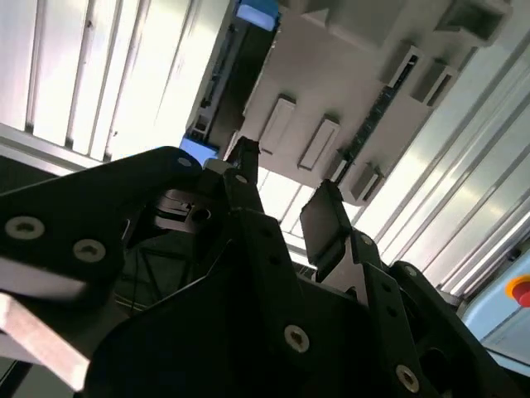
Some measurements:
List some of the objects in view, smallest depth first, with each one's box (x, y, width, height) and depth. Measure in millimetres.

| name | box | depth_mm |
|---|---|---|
| red emergency stop button | [506, 275, 24, 33] | 376 |
| light blue control box | [461, 250, 69, 126] | 421 |

